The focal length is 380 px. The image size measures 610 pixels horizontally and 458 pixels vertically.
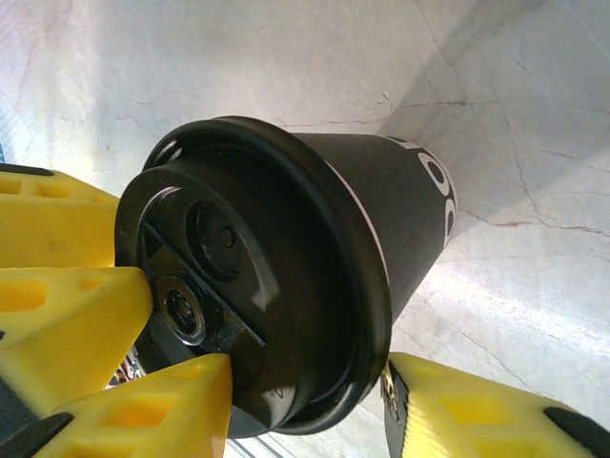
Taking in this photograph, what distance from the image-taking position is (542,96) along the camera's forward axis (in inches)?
5.36

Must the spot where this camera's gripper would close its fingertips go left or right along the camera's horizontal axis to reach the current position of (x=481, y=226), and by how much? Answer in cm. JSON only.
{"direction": "right", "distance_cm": 7.7}

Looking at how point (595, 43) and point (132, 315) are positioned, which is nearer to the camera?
point (132, 315)

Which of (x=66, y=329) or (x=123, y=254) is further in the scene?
(x=123, y=254)

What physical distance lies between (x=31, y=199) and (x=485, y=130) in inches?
6.49

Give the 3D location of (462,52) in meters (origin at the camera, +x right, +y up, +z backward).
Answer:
(0.065, 0.071, -0.148)

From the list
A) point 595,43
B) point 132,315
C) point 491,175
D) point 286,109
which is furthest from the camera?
point 286,109

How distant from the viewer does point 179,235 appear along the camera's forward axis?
91 mm

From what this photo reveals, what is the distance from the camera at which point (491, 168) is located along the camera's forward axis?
153 millimetres

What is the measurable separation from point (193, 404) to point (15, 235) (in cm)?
9.1

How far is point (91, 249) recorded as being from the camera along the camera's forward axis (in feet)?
0.422

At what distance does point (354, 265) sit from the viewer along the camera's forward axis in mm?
77

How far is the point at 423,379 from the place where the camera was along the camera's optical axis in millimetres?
74

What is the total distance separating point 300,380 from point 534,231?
12.2cm

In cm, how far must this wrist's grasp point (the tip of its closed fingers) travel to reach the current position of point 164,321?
4.4

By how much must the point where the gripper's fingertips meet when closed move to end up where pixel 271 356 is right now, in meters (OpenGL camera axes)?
(-0.008, 0.008, 0.012)

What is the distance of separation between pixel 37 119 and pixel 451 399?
0.520 m

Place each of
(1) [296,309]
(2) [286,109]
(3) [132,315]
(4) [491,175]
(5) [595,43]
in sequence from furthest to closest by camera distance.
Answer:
(2) [286,109], (4) [491,175], (5) [595,43], (3) [132,315], (1) [296,309]

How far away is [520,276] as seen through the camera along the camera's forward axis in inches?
6.19

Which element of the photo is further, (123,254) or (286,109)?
(286,109)

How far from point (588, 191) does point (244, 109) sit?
0.178 m

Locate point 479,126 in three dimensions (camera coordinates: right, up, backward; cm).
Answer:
(7.3, 4.2, -15.2)

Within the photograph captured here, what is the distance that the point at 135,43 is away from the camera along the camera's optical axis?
0.912ft

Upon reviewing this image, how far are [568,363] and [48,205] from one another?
205 mm

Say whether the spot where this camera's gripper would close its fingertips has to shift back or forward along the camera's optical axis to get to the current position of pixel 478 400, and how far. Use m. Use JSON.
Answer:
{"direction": "back", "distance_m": 0.023}

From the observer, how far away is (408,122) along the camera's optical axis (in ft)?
0.556

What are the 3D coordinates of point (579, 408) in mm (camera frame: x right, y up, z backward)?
(118, -76, -157)
